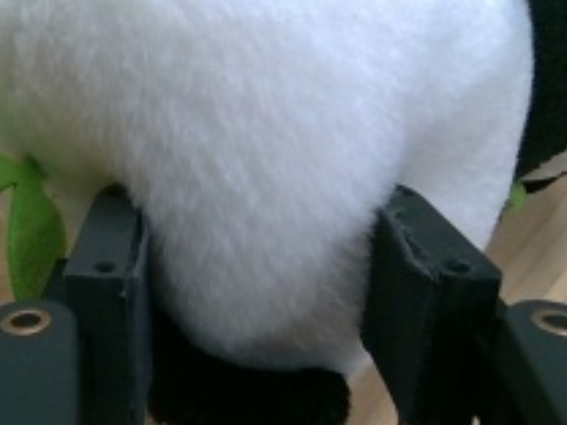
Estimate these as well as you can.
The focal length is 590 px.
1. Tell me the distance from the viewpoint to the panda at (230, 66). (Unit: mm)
81 mm
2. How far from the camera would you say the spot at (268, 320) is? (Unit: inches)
3.6 in
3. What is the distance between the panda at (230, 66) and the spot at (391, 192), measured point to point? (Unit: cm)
3.3 cm
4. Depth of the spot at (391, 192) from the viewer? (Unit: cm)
9.6 cm
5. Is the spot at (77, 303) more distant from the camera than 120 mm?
no
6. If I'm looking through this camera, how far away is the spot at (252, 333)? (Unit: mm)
92 mm
